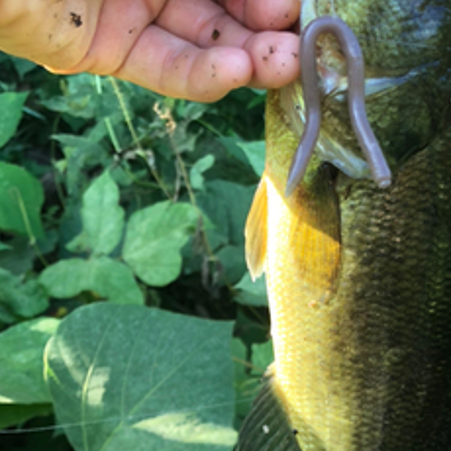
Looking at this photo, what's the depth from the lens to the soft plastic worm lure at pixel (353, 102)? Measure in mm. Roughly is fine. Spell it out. three hundred twenty-nine millimetres
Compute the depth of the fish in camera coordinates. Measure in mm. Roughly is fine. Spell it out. three hundred fifty-three millimetres
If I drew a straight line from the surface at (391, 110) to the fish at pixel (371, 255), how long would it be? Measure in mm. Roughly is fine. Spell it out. fifty-three millimetres
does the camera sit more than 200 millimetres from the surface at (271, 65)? yep
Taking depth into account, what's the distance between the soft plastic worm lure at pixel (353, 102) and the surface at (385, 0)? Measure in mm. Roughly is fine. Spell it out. forty-two millimetres
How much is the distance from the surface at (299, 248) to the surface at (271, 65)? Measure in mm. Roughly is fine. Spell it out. sixty-eight millimetres
